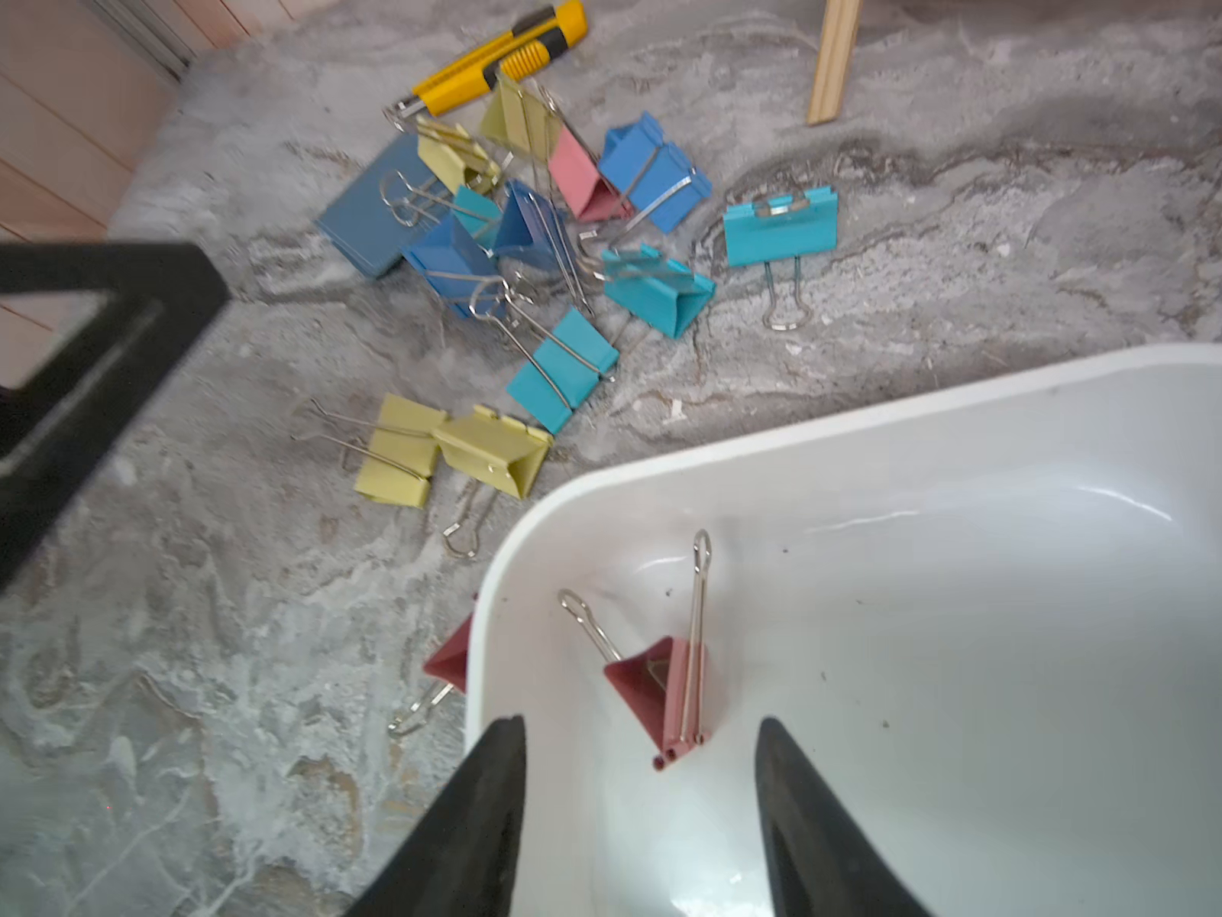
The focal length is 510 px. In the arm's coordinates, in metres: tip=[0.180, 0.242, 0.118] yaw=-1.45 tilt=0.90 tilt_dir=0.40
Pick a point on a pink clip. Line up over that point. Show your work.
Pink clip: pixel (663, 690)
Where the gripper would land: (739, 712)
Error right in the image ≈ -0.017 m
Error up in the image ≈ 0.008 m
Image right, in the arm's axes = (cos(yaw), sin(yaw)) = (cos(-1.45), sin(-1.45)) = (0.121, -0.993)
Image up, in the arm's axes = (-sin(yaw), cos(yaw)) = (0.993, 0.121)
Move = error right · image right + error up · image up = -0.017 · (0.121, -0.993) + 0.008 · (0.993, 0.121) = (0.006, 0.018) m
Target = tip + move = (0.180, 0.242) + (0.006, 0.018) = (0.186, 0.260) m
Distance to move = √(0.006² + 0.018²) = 0.019 m
Lined up before the move (within 0.02 m)? 0.019 < 0.02, so yes
